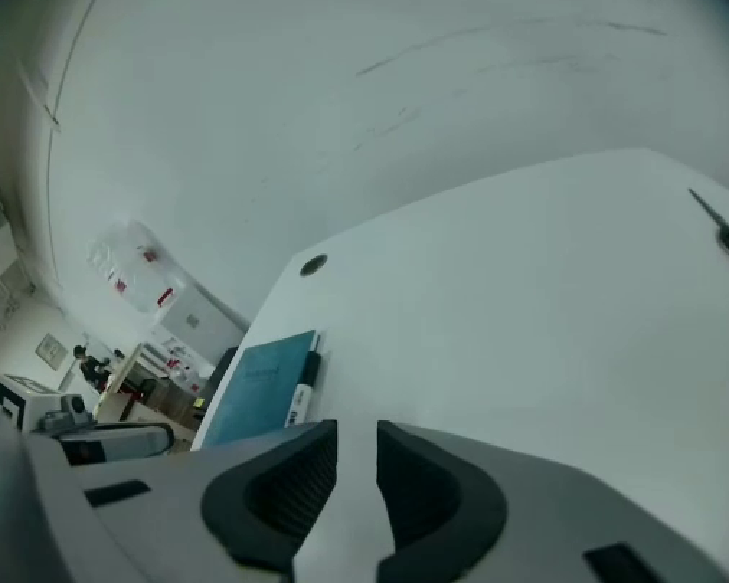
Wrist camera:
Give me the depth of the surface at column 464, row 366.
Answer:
~0.158 meters
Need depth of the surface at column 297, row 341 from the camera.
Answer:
~0.263 meters
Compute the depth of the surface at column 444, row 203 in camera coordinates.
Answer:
~0.377 meters
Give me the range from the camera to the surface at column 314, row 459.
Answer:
~0.075 meters
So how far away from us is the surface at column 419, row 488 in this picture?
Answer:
~0.063 meters
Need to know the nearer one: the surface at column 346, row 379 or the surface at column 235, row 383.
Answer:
the surface at column 346, row 379
